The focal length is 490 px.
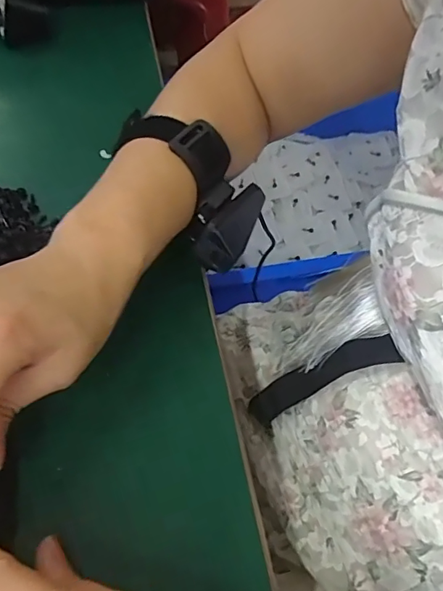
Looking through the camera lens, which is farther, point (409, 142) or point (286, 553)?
point (286, 553)

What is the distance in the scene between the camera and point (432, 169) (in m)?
0.225

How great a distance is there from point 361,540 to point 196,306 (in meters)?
0.174

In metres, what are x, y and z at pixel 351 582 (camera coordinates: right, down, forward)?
(0.080, 0.177, 0.302)

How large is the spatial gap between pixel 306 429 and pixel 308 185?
1.670 ft

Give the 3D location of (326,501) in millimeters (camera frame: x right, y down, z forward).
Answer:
(68, 134, 319)

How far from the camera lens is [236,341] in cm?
44.2

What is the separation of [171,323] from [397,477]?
0.522 feet

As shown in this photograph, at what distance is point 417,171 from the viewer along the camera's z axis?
22.5 centimetres

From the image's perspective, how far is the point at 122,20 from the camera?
1.650 ft

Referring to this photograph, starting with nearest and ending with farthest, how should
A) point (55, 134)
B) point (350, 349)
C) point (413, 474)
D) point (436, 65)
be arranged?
point (436, 65) < point (413, 474) < point (350, 349) < point (55, 134)

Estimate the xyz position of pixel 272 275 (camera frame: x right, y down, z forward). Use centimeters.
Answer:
(5.7, -2.2, 56.3)

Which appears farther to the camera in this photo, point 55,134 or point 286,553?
point 55,134

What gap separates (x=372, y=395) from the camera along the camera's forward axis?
301 millimetres

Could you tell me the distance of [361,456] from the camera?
0.298 metres

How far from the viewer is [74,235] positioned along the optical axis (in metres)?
0.250

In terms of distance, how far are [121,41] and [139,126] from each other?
0.831ft

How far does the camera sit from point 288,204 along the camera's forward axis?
2.417 ft

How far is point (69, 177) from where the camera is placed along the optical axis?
476 millimetres

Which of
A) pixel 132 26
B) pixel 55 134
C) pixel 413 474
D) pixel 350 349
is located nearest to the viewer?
pixel 413 474

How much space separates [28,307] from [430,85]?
196 mm

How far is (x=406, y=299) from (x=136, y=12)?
44.7 centimetres

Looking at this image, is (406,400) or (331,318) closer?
(406,400)
